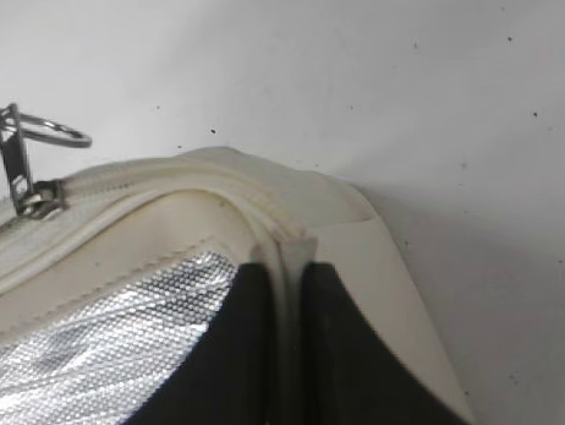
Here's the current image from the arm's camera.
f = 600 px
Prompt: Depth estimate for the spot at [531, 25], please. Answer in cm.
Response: 21.6 cm.

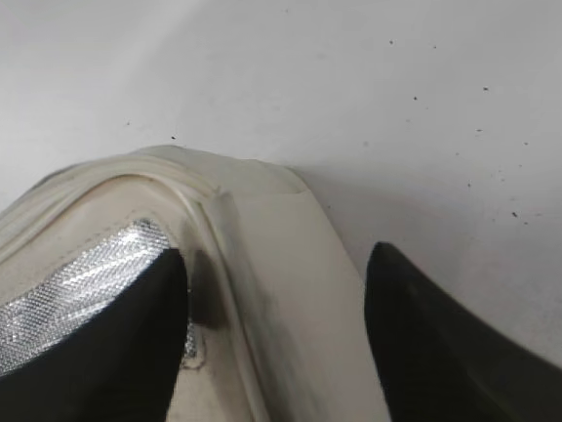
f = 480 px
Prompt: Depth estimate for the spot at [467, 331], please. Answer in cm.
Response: 8.2 cm.

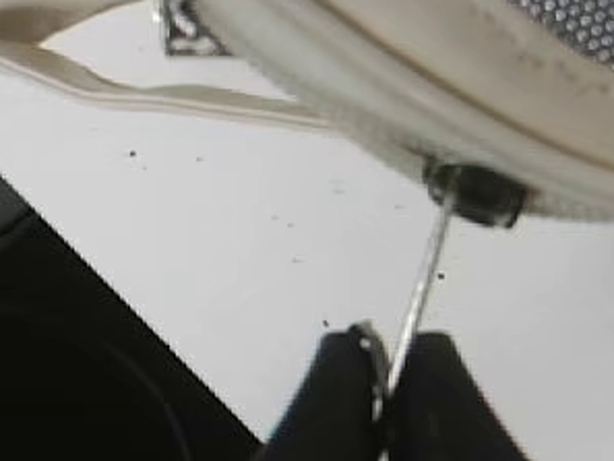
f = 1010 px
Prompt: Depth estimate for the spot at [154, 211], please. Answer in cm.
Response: 28.1 cm.

